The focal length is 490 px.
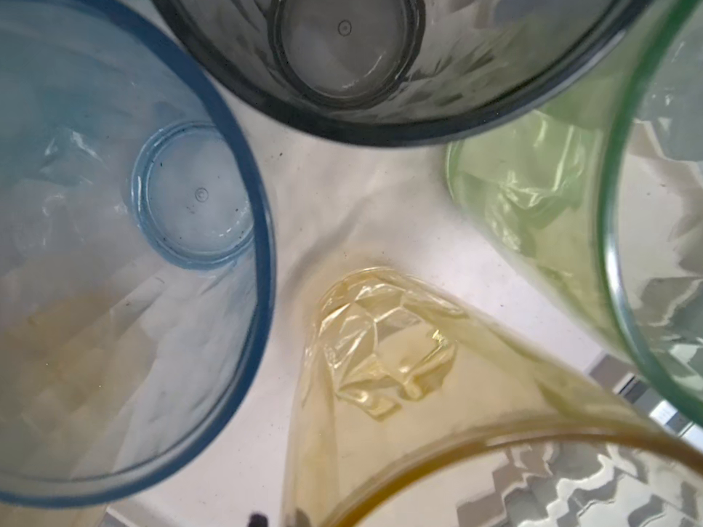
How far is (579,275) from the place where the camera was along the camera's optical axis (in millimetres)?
91

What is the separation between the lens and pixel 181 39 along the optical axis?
2.68 inches

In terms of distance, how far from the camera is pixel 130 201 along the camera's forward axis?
0.203m

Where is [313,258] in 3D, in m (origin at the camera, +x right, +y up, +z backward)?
(-0.019, 0.002, -0.218)

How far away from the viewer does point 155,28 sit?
0.068 m

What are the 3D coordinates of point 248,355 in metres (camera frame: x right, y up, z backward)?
(-0.018, -0.014, -0.079)

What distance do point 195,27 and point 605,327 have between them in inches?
3.13

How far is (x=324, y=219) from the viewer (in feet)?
0.704

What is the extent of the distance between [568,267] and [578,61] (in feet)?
0.115

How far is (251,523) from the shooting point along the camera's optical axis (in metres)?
0.086

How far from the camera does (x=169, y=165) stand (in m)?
0.203

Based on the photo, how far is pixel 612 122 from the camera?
0.077 m

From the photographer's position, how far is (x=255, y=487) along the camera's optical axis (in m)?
0.238

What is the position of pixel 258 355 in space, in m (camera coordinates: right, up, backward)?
(-0.016, -0.014, -0.079)

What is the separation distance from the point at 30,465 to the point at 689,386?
0.117 m
